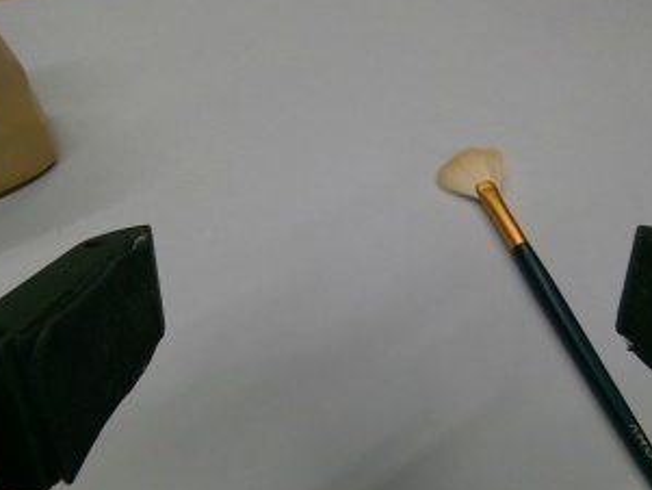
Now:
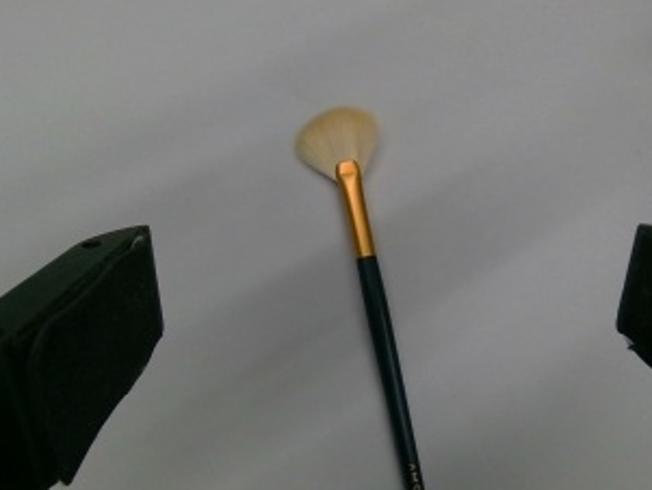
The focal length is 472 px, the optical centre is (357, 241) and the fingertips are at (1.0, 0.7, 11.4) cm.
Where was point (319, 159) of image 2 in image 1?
[460, 184]
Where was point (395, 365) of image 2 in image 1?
[574, 327]
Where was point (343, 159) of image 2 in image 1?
[480, 181]
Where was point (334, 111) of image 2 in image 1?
[467, 151]
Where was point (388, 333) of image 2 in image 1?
[555, 298]
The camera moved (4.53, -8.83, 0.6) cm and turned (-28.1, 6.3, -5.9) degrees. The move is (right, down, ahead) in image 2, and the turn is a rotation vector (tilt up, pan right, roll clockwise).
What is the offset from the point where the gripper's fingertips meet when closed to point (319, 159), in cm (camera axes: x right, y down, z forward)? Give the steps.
Same point in image 1: (460, 184)
Lens distortion: small
Without the rotation = (460, 184) rotated by (28.1, -6.3, 5.9) degrees = (441, -73)
Disparity in y = -73 - 159 = -232 px
Pixels from centre = -73 - 241 = -314 px
Depth = (focal length * move down - pixels from centre * move ahead) / disparity = (472 * (-8.83) - (-314) * 0.6) / (-232) = (-4167.76 - (-188.4)) / (-232) = -3979.36 / (-232) = 17.2 cm
Right of the camera = (x - centre x) * depth / focal length = (319 - 357) * 17.2 / 472 = -1.4 cm
Down from the camera = (y - centre y) * depth / focal length = (159 - 241) * 17.2 / 472 = -3.0 cm
Offset = (right, down, depth) - fingertips = (-1.4, -3.0, 17.2) - (1.0, 0.7, 11.4) = (-2.4, -3.7, 5.8) cm
Between the fingers? no
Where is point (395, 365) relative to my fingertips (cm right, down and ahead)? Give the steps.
Same point in image 1: (574, 327)
Lens distortion: small
Without the rotation = (574, 327) rotated by (28.1, -6.3, 5.9) degrees = (520, 111)
Disparity in y = 111 - 365 = -254 px
Pixels from centre = 111 - 241 = -130 px
Depth = (focal length * move down - pixels from centre * move ahead) / disparity = (472 * (-8.83) - (-130) * 0.6) / (-254) = (-4167.76 - (-78)) / (-254) = -4089.76 / (-254) = 16.1 cm
Right of the camera = (x - centre x) * depth / focal length = (395 - 357) * 16.1 / 472 = 1.3 cm
Down from the camera = (y - centre y) * depth / focal length = (365 - 241) * 16.1 / 472 = 4.2 cm
Offset = (right, down, depth) - fingertips = (1.3, 4.2, 16.1) - (1.0, 0.7, 11.4) = (0.3, 3.5, 4.7) cm
Between the fingers? no
